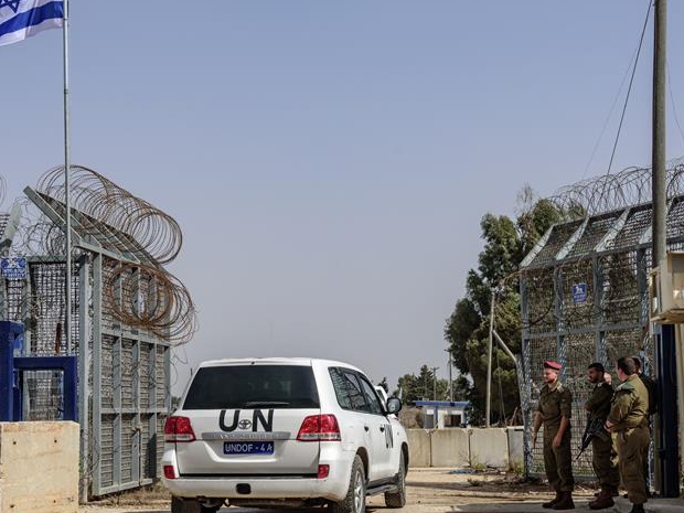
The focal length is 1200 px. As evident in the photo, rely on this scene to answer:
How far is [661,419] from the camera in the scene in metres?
14.7

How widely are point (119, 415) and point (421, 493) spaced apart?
4.77 meters

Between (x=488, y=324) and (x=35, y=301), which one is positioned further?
(x=488, y=324)

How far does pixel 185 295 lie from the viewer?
59.5 ft

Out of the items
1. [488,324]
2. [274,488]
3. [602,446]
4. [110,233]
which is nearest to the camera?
[274,488]

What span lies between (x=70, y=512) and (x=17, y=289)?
3512mm

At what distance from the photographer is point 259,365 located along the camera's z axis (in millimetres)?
12419

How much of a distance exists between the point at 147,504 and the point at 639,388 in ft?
21.6

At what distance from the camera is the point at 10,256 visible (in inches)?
624

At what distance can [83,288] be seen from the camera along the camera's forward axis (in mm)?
15534

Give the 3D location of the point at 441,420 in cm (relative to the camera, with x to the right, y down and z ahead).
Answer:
(438, 721, 5227)

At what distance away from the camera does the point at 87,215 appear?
16.5 m

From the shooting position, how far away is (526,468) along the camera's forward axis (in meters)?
19.2

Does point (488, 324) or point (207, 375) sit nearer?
point (207, 375)

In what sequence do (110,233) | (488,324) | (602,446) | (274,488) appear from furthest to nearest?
(488,324) > (110,233) > (602,446) > (274,488)

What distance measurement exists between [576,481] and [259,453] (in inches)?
283

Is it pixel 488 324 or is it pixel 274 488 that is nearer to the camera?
pixel 274 488

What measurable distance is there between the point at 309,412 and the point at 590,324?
277 inches

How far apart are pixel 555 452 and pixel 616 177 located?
217 inches

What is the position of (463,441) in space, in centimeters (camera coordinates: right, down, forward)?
(297, 452, 2907)

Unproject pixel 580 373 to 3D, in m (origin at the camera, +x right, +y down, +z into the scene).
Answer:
(3.63, 1.78, 18.08)

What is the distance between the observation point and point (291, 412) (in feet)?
39.3

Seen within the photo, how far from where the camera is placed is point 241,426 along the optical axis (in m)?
12.0
